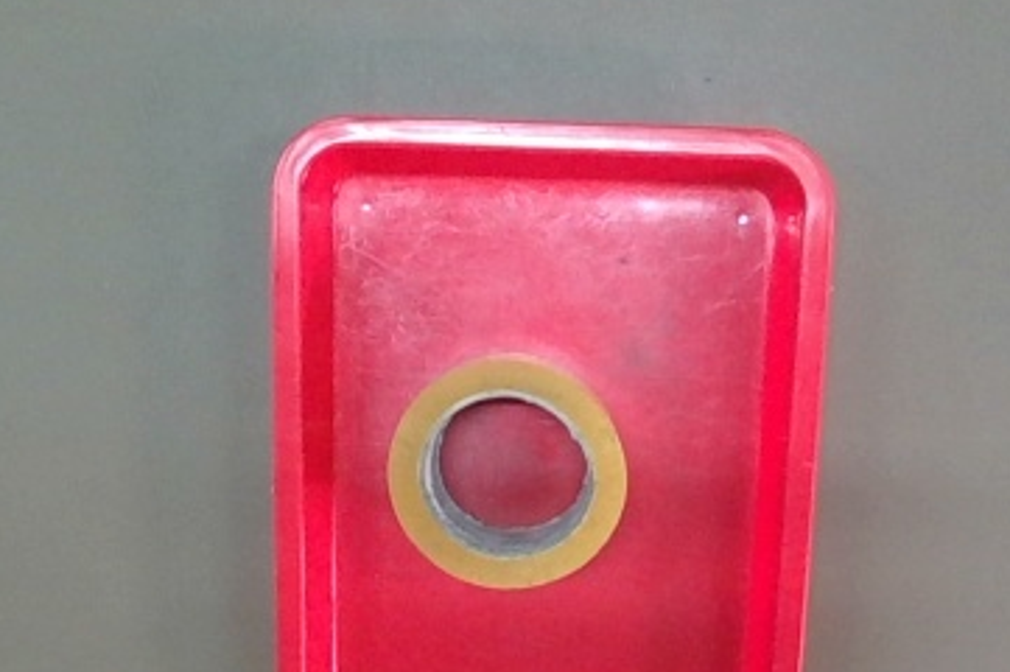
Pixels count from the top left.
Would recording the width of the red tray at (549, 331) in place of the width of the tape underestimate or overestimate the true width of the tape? overestimate
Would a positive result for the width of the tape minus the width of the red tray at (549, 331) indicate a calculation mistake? yes
